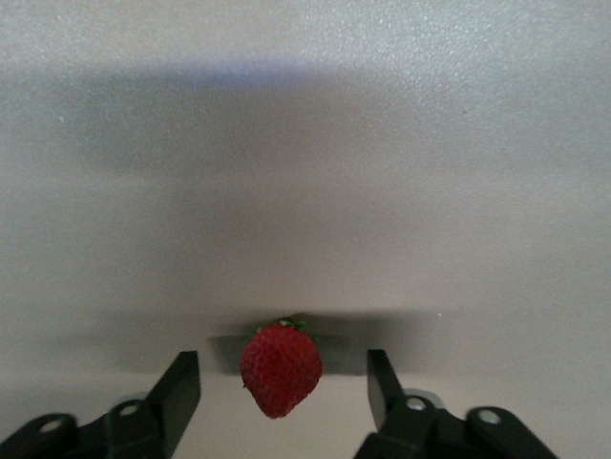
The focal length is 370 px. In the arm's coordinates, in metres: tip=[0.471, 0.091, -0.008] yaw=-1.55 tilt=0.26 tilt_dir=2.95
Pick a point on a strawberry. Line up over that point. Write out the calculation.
Strawberry: pixel (281, 365)
Spot straight below the gripper: (283, 365)
Gap right in the picture: about 0.002 m
Gap up in the picture: about 0.022 m
Picture right, in the arm's axes = (cos(yaw), sin(yaw)) = (cos(-1.55), sin(-1.55)) = (0.021, -1.000)
Picture up, in the arm's axes = (-sin(yaw), cos(yaw)) = (1.000, 0.021)
Move = gap right * picture right + gap up * picture up = 0.002 * (0.021, -1.000) + 0.022 * (1.000, 0.021) = (0.022, -0.002) m
Target = tip + move = (0.471, 0.091) + (0.022, -0.002) = (0.493, 0.089) m
Distance to move = sqrt(0.022^2 + (-0.002)^2) = 0.022 m
Lined up already (within 0.02 m)? 0.022 >= 0.02, so no
